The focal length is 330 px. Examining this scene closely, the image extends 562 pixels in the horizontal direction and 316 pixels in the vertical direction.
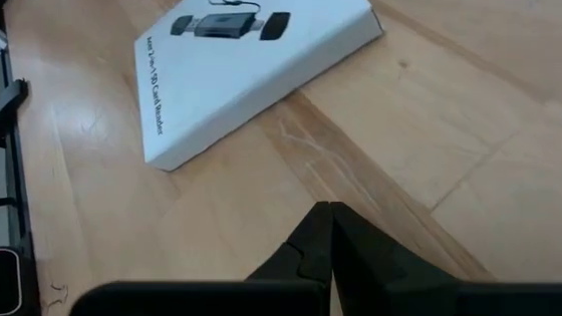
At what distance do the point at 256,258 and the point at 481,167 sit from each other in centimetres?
8.4

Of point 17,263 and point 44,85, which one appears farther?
point 44,85

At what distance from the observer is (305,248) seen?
71 mm

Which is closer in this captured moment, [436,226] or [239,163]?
[436,226]

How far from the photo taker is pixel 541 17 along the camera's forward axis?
9.9 centimetres

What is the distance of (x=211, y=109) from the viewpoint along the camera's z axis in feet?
0.464

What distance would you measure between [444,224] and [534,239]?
2.2 centimetres

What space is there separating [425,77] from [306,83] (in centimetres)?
4.8

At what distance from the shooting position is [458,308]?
0.035 m

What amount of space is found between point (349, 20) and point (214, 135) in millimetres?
76

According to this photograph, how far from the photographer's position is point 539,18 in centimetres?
9.9

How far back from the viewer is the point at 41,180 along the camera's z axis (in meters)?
0.239

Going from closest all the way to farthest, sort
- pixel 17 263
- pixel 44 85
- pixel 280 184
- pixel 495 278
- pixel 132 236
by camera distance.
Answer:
pixel 495 278 → pixel 280 184 → pixel 132 236 → pixel 17 263 → pixel 44 85

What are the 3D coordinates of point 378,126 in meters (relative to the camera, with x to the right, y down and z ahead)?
(0.035, -0.011, 0.115)

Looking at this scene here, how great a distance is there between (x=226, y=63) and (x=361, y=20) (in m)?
0.061

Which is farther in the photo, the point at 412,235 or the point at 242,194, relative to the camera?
the point at 242,194

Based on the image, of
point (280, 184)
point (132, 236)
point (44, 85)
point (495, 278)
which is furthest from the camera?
point (44, 85)

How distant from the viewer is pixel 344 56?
0.129 m

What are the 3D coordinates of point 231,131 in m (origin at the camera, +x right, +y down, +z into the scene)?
(-0.023, -0.012, 0.151)

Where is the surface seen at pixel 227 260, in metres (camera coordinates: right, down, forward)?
(-0.022, 0.041, 0.132)

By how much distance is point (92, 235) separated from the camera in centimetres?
18.4

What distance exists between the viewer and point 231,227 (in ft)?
0.447

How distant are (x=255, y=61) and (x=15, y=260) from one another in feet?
0.605
